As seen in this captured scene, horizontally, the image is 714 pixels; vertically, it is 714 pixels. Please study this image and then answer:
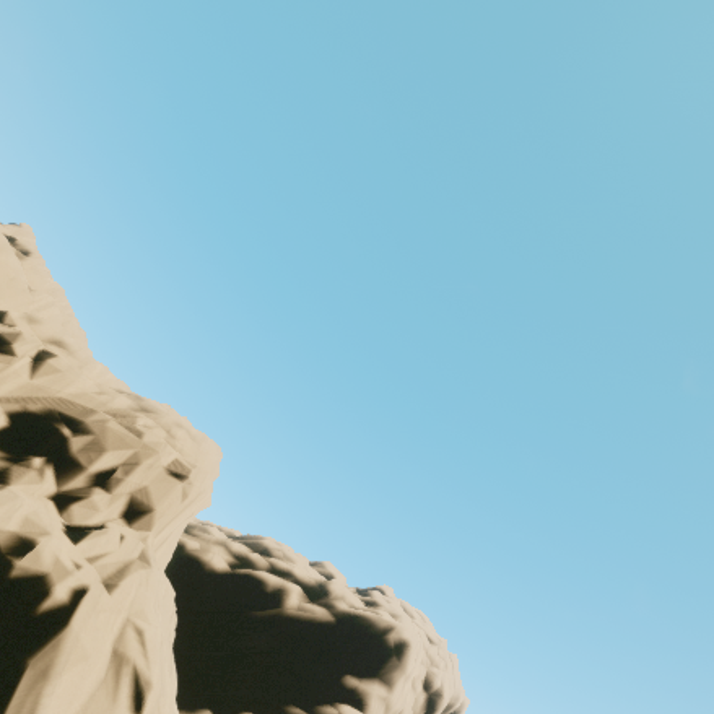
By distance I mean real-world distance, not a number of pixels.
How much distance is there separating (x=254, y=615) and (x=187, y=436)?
1061cm

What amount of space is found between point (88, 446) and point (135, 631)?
7896 millimetres

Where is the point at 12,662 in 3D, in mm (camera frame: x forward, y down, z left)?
(9241, 5509, 6127)

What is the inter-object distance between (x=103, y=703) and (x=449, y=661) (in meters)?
32.6

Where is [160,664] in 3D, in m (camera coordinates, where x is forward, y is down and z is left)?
(11.17, 6.84, 4.32)

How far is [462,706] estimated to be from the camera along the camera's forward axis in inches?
1424

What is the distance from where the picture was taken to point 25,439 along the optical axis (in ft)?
55.3

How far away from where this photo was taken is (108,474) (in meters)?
17.4

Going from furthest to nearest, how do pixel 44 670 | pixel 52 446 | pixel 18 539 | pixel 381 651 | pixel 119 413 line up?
pixel 381 651 > pixel 119 413 > pixel 52 446 > pixel 18 539 > pixel 44 670

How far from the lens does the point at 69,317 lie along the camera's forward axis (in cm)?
3614

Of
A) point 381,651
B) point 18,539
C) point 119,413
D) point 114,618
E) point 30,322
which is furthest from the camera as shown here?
point 381,651

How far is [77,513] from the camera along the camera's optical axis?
15499mm

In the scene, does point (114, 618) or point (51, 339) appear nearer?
point (114, 618)

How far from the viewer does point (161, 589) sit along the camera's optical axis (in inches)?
591

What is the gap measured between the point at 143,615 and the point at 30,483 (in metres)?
5.74

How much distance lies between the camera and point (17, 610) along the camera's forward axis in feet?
33.7

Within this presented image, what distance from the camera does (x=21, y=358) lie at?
757 inches

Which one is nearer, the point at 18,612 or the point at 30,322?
the point at 18,612

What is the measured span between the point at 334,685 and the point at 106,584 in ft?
61.1

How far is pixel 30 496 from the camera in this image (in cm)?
1464

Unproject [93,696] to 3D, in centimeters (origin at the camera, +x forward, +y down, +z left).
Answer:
(951, 641, 492)

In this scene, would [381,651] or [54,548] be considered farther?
[381,651]

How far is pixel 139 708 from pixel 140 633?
1828 mm
